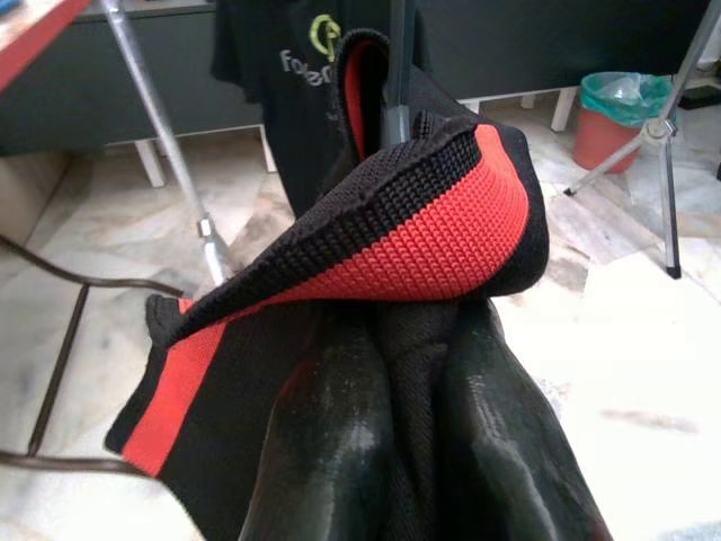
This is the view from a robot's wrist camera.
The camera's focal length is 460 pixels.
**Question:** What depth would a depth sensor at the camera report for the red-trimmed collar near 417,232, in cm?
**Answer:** 6.1 centimetres

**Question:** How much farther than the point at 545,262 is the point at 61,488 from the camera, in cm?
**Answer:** 64.1 centimetres

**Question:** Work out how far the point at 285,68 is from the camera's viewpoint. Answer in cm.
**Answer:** 69.4 centimetres

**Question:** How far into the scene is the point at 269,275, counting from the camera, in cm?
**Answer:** 6.2 centimetres

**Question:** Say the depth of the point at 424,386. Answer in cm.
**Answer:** 6.4 centimetres

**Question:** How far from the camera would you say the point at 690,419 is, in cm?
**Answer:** 79.7 centimetres

